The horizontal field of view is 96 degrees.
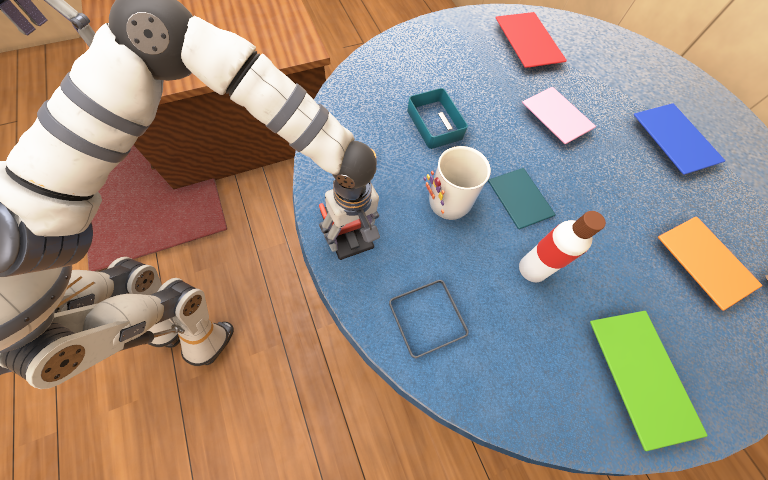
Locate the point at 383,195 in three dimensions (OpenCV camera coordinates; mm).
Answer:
(-1, -101, 794)

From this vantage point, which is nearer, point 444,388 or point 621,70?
point 444,388

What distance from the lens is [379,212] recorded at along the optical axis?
774 mm

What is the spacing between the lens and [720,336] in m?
0.70

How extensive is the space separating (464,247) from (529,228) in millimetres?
159

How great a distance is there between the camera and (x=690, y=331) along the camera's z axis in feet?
2.29

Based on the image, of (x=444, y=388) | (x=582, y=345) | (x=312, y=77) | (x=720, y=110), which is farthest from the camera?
(x=312, y=77)

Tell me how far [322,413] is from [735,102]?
159.3 cm

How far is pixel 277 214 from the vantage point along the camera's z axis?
62.06 inches

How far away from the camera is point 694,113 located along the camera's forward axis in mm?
955

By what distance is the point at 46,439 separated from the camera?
3.856 ft

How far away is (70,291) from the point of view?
810 mm

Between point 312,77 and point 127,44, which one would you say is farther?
point 312,77

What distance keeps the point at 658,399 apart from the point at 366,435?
0.92m

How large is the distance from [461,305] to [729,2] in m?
1.26

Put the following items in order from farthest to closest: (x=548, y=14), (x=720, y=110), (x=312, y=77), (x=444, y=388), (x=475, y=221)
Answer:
1. (x=312, y=77)
2. (x=548, y=14)
3. (x=720, y=110)
4. (x=475, y=221)
5. (x=444, y=388)

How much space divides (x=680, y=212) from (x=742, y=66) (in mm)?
663

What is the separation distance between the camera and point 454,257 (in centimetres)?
73.8

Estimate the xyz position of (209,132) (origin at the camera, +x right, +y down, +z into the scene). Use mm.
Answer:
(-693, -427, 1391)

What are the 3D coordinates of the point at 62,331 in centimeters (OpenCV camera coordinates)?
(-63.1, 18.0, 68.7)

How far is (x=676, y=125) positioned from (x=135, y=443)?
189.0cm

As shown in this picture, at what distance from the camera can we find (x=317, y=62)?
1285mm

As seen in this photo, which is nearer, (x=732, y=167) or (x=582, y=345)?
(x=582, y=345)
